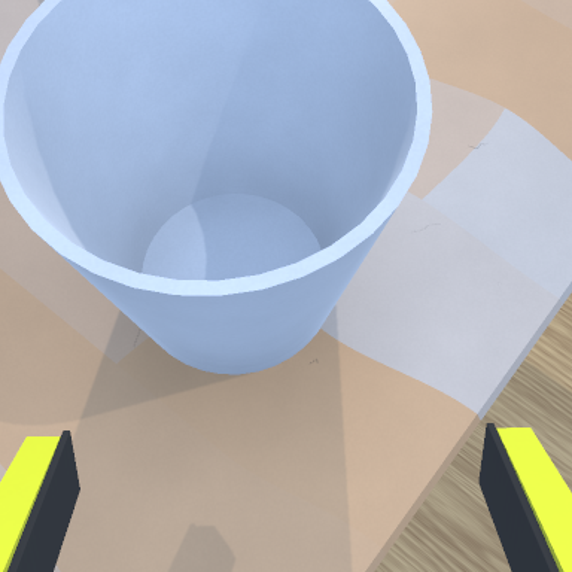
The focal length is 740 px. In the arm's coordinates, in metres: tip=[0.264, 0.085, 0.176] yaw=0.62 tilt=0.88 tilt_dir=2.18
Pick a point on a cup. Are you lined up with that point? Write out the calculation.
Cup: pixel (212, 158)
Going straight down, the gripper lands at: (278, 523)
Error right in the image: about -0.018 m
Error up in the image: about 0.104 m
Image right, in the arm's axes = (cos(yaw), sin(yaw)) = (cos(0.62), sin(0.62)) = (0.814, 0.581)
Image up, in the arm's axes = (-sin(yaw), cos(yaw)) = (-0.581, 0.814)
Move = error right * image right + error up * image up = -0.018 * (0.814, 0.581) + 0.104 * (-0.581, 0.814) = (-0.075, 0.074) m
Target = tip + move = (0.264, 0.085) + (-0.075, 0.074) = (0.189, 0.159) m
Distance to move = sqrt((-0.075)^2 + 0.074^2) = 0.105 m
Lined up (within 0.02 m)? 0.105 >= 0.02, so no
